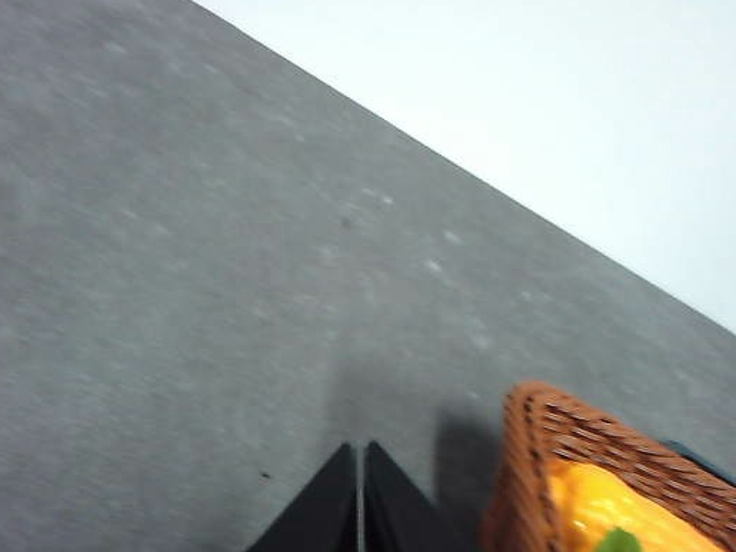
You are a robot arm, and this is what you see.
- The spot at <306, 173> is how far from the spot at <683, 515> (millimetres)? Roughly is fine.
= 348
- Find the depth of the spot at <453, 266>. (Unit: millimetres) Roughly is fine.
= 532
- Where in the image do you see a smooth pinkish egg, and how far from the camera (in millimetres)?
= not in view
